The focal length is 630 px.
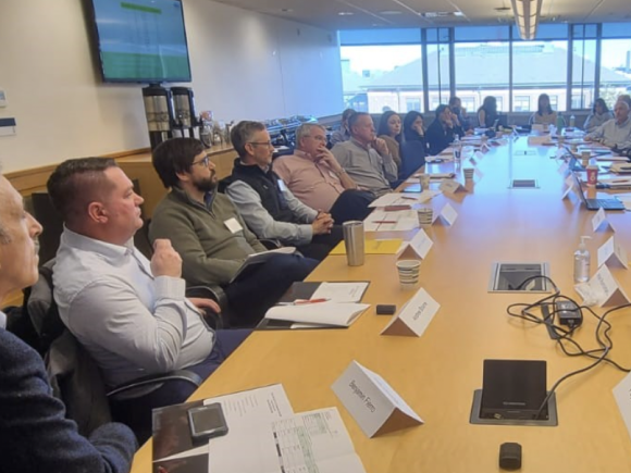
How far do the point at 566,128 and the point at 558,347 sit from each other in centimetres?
954

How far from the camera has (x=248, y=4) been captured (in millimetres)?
8663

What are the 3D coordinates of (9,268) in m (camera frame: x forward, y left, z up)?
(1.44, 0.60, -0.07)

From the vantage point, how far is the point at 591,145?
7320 millimetres

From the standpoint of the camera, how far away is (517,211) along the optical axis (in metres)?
3.47

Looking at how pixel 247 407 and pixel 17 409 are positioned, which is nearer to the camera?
pixel 17 409

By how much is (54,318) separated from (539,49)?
41.4 ft

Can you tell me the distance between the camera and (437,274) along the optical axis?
7.87ft

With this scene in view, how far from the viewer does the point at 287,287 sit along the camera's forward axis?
306 cm

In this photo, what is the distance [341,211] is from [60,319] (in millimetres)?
2650

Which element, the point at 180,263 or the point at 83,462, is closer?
the point at 83,462

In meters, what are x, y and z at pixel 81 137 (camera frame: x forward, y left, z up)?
(5.97, 1.90, 0.83)

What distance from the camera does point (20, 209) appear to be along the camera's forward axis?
1512 mm

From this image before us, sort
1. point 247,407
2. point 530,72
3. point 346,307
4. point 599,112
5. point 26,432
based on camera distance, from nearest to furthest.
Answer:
point 26,432
point 247,407
point 346,307
point 599,112
point 530,72

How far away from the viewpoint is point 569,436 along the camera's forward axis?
121 cm

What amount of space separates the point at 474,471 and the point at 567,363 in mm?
531

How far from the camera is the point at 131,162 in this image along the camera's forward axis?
6.19 metres

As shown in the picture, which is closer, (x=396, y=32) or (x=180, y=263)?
(x=180, y=263)

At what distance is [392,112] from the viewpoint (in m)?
7.62

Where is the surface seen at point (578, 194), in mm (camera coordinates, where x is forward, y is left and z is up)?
(3672, -1626, 270)

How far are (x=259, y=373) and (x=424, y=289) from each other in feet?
2.46

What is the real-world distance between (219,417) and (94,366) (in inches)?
24.8

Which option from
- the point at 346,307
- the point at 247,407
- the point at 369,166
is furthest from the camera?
the point at 369,166
